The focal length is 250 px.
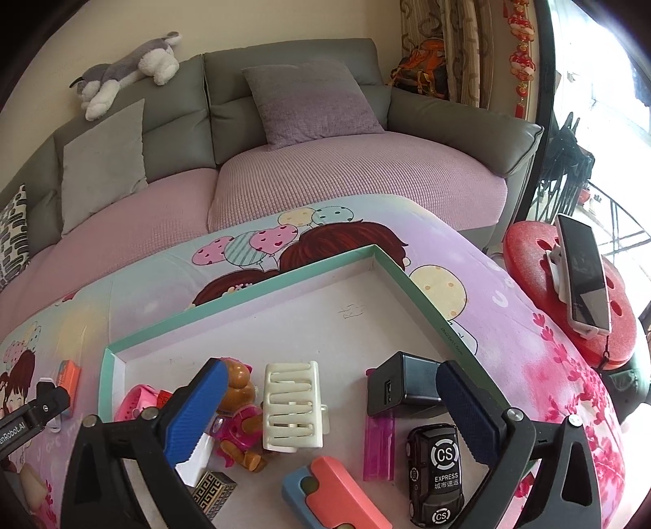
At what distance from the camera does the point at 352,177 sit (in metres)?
0.464

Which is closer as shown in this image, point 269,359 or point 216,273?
point 269,359

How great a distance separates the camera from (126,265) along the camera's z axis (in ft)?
1.110

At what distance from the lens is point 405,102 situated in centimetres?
81.1

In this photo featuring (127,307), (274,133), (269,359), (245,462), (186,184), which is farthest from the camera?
(274,133)

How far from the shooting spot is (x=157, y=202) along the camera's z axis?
491mm

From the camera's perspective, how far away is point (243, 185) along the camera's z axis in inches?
18.57

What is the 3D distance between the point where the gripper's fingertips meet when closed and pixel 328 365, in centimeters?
5.9

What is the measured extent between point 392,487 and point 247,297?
18.6 cm

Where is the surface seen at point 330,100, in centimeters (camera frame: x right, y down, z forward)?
(0.2, -61.4, 65.6)

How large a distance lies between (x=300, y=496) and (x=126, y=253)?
48.1 cm

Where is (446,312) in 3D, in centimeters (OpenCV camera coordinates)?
(10.3, 2.2, 20.5)

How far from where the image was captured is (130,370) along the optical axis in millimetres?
180

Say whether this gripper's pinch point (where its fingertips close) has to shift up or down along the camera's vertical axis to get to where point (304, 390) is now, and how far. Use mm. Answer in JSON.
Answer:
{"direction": "down", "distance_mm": 19}

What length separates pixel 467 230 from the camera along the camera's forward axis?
60.1 centimetres

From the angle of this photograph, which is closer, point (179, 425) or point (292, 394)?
point (179, 425)

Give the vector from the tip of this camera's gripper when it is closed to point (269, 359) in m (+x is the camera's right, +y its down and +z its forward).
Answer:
(-0.050, 0.020, 0.061)

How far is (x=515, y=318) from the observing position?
19.2 centimetres

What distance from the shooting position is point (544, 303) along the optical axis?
0.210m

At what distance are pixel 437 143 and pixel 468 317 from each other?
0.712m

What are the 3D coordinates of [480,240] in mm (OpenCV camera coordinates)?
(463, -145, 661)

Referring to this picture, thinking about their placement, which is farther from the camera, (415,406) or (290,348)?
(290,348)

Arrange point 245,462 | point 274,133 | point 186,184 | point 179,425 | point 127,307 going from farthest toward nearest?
1. point 274,133
2. point 186,184
3. point 127,307
4. point 245,462
5. point 179,425

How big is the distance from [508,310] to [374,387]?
6.40 inches

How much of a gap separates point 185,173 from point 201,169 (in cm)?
6.4

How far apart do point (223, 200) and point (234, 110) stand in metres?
0.519

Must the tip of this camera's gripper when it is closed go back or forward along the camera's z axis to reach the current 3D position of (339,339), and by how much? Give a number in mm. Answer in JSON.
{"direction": "forward", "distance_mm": 70}
